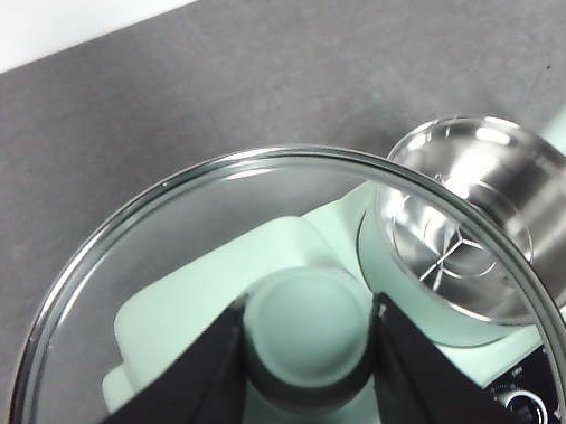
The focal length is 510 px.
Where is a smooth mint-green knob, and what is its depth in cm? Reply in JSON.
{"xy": [307, 317], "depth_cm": 11.1}
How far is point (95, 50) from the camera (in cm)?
55.3
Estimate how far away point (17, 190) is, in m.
0.473
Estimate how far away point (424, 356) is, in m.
0.090
